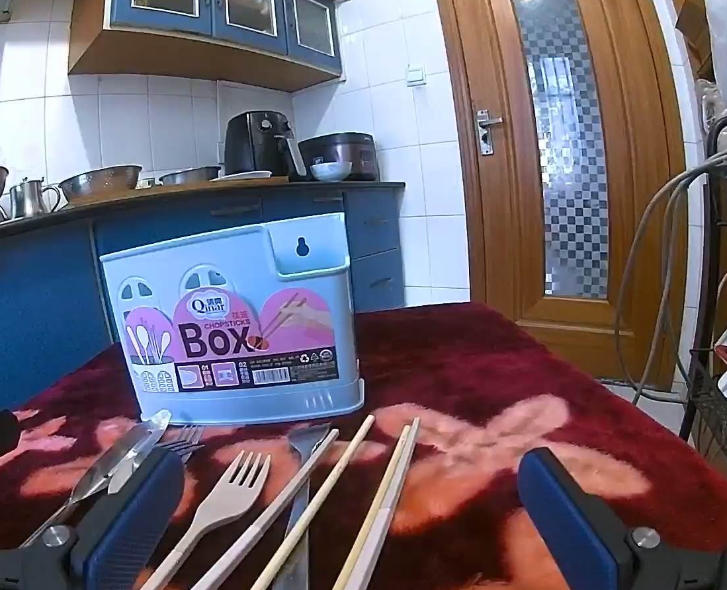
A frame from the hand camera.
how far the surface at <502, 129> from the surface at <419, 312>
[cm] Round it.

It's about 118 centimeters.

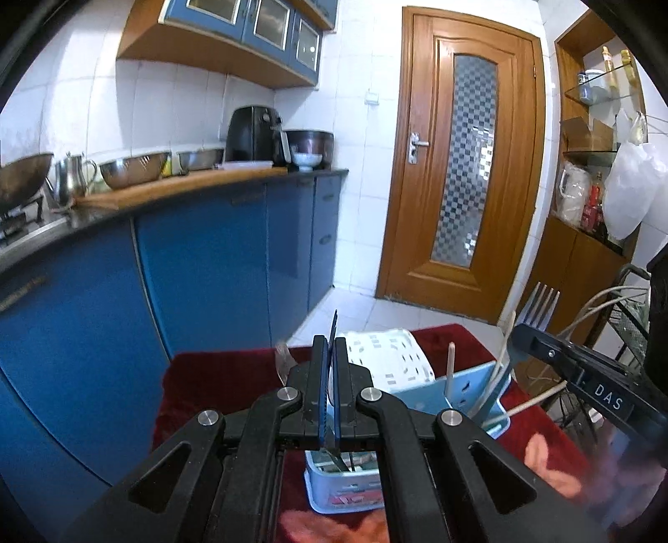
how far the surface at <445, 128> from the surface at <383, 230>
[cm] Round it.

It's about 72 centimeters.

